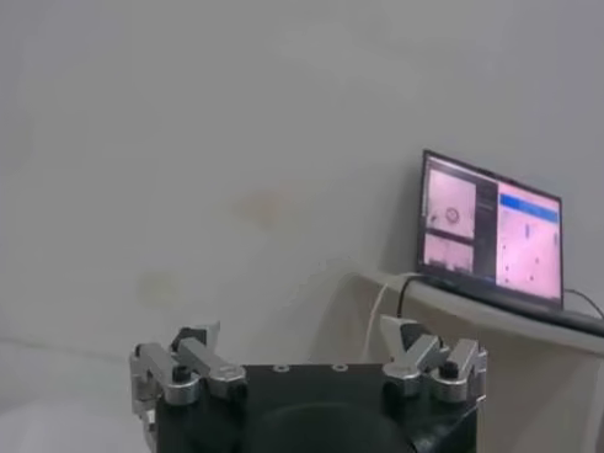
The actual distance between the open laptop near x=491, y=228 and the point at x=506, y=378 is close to 31.2 centimetres.
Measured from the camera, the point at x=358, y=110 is 79.7 centimetres away.
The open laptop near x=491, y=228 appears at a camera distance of 82.5 centimetres.
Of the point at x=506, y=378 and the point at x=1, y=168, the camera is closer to the point at x=1, y=168.
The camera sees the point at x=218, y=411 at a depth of 13.8 centimetres.
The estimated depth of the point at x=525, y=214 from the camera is 87.3 centimetres.
